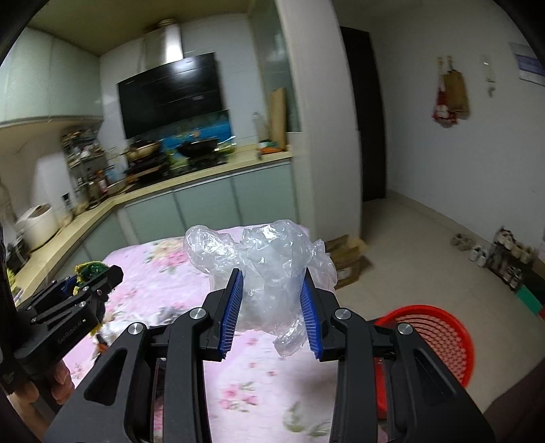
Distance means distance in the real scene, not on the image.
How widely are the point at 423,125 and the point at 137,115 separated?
8.207 ft

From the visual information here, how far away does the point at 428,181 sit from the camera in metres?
1.626

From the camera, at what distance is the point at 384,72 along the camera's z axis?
1.558m

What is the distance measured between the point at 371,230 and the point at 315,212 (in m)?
0.862

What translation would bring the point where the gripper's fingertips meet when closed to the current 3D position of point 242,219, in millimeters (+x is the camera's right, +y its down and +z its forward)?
(-185, -66, 1216)

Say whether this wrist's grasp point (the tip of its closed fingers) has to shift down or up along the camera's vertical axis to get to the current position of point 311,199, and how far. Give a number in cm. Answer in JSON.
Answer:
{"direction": "up", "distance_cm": 16.8}

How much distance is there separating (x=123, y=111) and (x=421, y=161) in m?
2.733

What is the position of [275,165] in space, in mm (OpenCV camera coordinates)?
(28, -357, 1252)

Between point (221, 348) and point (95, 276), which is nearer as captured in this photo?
point (221, 348)

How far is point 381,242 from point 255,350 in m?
1.546

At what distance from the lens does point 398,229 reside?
162.5 centimetres

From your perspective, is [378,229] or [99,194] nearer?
[99,194]

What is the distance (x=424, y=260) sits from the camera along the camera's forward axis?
47.83 inches

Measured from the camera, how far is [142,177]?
131.2 centimetres

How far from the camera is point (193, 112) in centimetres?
137.6

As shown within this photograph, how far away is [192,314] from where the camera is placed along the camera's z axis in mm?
70

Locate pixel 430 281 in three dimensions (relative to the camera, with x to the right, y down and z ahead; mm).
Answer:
(1035, 374, 1036)

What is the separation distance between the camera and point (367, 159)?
80.78 inches

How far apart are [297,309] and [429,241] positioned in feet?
5.960

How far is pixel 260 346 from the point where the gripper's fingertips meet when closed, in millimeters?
205

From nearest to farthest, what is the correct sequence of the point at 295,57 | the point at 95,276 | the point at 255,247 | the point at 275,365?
the point at 255,247 → the point at 95,276 → the point at 275,365 → the point at 295,57

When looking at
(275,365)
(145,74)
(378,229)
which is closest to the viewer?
(275,365)

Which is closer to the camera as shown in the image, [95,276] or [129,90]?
[95,276]

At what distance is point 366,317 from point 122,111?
2211 millimetres

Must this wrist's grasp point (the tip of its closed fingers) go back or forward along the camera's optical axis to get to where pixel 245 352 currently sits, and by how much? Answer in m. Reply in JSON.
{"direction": "forward", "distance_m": 0.138}

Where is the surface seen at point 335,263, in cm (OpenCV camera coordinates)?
(35.3, 21.8, 111.4)

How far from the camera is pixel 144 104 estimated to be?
122.0 cm
